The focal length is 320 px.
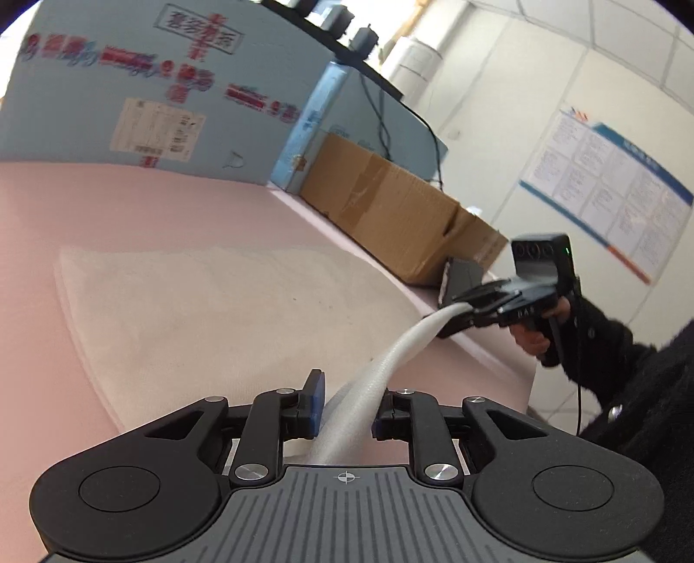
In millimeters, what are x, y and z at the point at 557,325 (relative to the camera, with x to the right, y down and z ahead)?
(268, 33, 350)

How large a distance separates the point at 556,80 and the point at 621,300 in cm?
163.8

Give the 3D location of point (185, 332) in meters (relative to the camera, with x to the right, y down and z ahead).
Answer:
(-0.098, 0.020, 0.177)

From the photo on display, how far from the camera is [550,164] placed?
1746 mm

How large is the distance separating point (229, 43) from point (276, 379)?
0.44m

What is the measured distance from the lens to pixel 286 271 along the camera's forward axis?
0.32 m

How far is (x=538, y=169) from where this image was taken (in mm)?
1804

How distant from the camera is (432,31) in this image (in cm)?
199.3

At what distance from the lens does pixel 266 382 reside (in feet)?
0.59

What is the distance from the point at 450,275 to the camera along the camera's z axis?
0.45 m

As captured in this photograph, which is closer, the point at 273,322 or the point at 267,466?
the point at 267,466

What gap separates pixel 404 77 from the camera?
1.79 m

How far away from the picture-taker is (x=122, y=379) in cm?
12.8

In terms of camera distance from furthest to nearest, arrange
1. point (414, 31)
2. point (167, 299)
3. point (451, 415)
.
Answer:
1. point (414, 31)
2. point (167, 299)
3. point (451, 415)

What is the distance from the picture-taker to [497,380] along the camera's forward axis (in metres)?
0.35

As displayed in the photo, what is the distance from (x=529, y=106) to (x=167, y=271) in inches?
99.08

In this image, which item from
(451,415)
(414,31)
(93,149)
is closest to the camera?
(451,415)

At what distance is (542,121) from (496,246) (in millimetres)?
1965

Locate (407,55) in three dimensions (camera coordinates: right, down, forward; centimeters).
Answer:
(40.0, -165.3, 170.6)

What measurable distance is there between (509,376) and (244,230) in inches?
14.90

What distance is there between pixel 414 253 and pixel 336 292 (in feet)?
0.55

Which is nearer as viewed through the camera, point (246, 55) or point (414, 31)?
point (246, 55)

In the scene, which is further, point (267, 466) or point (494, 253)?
point (494, 253)
